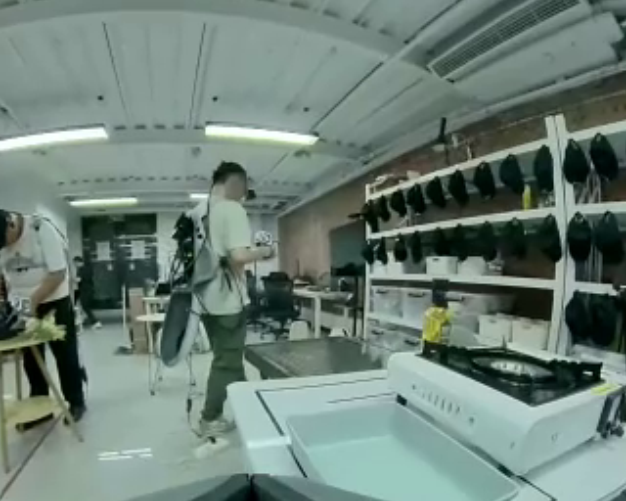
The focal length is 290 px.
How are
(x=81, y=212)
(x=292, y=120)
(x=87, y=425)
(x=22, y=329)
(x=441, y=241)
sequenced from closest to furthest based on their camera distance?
1. (x=22, y=329)
2. (x=87, y=425)
3. (x=441, y=241)
4. (x=292, y=120)
5. (x=81, y=212)

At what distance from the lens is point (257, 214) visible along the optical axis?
582.5cm

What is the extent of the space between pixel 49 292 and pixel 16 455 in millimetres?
1114

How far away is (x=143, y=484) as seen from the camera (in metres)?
1.051

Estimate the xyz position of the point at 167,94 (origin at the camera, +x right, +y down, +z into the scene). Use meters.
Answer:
(-1.475, -1.781, 2.967)

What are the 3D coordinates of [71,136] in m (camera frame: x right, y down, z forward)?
(-2.367, -1.355, 2.481)

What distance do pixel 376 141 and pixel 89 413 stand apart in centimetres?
499.8

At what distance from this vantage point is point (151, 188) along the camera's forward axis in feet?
16.339

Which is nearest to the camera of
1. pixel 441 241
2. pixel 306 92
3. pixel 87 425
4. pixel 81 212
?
pixel 87 425

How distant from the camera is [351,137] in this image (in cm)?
455.9

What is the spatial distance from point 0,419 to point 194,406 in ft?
4.785

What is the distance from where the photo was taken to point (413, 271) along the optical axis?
295.0 cm

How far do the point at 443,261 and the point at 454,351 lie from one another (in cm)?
229.9

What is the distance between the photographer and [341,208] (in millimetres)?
5322

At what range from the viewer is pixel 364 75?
3.052m

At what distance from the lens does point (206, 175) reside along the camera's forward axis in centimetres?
535.9

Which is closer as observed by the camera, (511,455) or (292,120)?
(511,455)

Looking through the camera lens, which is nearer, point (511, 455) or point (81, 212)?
point (511, 455)

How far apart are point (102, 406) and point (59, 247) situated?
1390 mm

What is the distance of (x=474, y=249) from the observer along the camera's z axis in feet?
7.520

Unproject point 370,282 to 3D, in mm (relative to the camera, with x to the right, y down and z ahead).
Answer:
(682, 365, 3549)

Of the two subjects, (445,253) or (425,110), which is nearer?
(445,253)

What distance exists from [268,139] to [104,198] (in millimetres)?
3193
